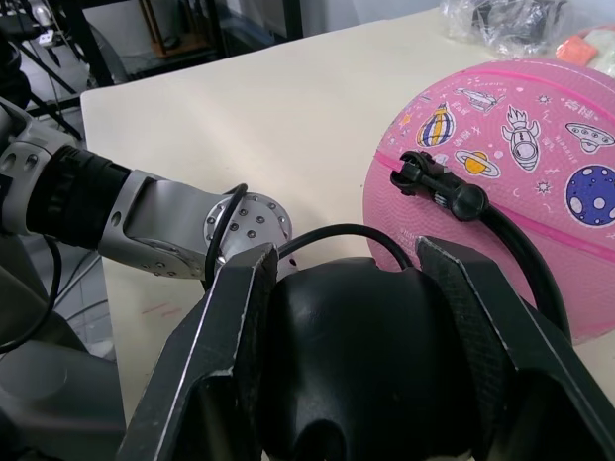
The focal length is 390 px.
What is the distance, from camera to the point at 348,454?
61mm

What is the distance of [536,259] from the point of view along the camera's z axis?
0.144 meters

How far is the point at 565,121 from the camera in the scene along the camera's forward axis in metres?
0.182

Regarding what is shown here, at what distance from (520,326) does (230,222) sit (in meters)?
0.205

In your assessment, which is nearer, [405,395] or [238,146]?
[405,395]

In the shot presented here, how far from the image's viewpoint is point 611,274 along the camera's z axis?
181mm

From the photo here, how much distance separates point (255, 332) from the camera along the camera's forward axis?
0.073 meters

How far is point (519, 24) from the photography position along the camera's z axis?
606 mm

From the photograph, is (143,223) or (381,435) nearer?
(381,435)

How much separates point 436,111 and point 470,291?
0.556 feet

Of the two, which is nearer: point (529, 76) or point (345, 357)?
point (345, 357)

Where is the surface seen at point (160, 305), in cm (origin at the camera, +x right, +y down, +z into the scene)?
(-12.4, 6.4, 32.8)

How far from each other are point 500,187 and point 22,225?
0.265 meters

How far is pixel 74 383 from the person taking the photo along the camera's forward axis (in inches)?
14.43

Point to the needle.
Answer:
(405, 174)

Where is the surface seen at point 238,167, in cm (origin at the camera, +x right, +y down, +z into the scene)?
(-8.4, -7.7, 46.9)

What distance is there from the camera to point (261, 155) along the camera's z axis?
0.484 m

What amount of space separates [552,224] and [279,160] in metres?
0.339
